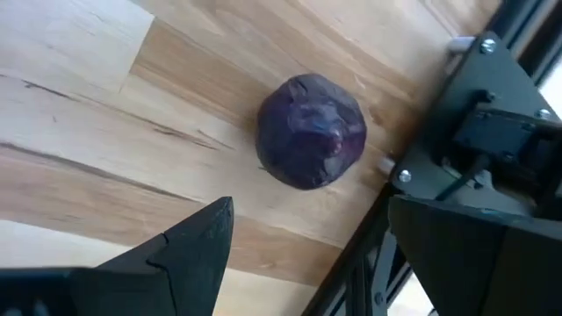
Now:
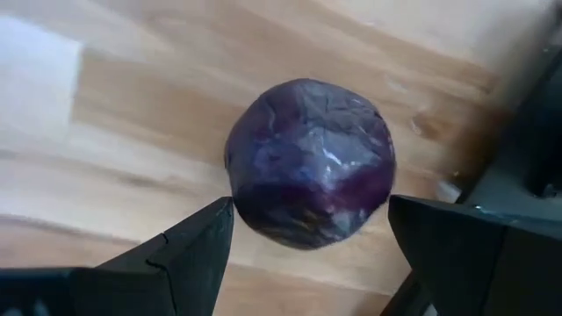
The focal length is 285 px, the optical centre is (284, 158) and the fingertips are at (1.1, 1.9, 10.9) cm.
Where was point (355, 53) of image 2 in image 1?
[338, 57]
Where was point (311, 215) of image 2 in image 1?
[319, 156]
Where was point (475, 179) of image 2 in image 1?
[403, 154]
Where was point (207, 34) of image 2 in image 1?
[248, 26]
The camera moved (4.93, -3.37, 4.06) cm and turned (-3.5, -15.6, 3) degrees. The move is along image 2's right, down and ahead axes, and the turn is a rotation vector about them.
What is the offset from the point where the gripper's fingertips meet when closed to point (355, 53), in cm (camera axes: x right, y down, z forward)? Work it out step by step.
In image 1: (338, 57)
Lens distortion: small
Without the rotation = (338, 57) rotated by (3.5, 15.6, -3) degrees = (421, 21)
Disparity in x = 421 - 355 = 66 px
Pixels from centre = 421 - 284 = 137 px
Depth = (focal length · move right - pixels from centre · move ahead) / disparity = (285 · 4.93 - 137 · 4.06) / 66 = (1405.05 - 556.22) / 66 = 848.83 / 66 = 12.9 cm
Right of the camera = (x - centre x) · depth / focal length = (355 - 284) · 12.9 / 285 = 3.2 cm
Down from the camera = (y - centre y) · depth / focal length = (53 - 158) · 12.9 / 285 = -4.8 cm
From the fingertips = (right, down, depth) - fingertips = (3.2, -4.8, 12.9) - (1.1, 1.9, 10.9) = (2.1, -6.7, 2.0) cm
Would the fingertips close on that exact spot? no
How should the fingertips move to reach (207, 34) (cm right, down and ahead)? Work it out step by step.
In image 1: (248, 26)
Lens distortion: small
Without the rotation = (248, 26) rotated by (3.5, 15.6, -3) degrees = (319, 4)
Disparity in x = 319 - 207 = 112 px
Pixels from centre = 319 - 284 = 35 px
Depth = (focal length · move right - pixels from centre · move ahead) / disparity = (285 · 4.93 - 35 · 4.06) / 112 = (1405.05 - 142.1) / 112 = 1262.95 / 112 = 11.3 cm
Right of the camera = (x - centre x) · depth / focal length = (207 - 284) · 11.3 / 285 = -3.1 cm
Down from the camera = (y - centre y) · depth / focal length = (34 - 158) · 11.3 / 285 = -4.9 cm
From the fingertips = (right, down, depth) - fingertips = (-3.1, -4.9, 11.3) - (1.1, 1.9, 10.9) = (-4.2, -6.8, 0.4) cm
Would the fingertips close on that exact spot? no
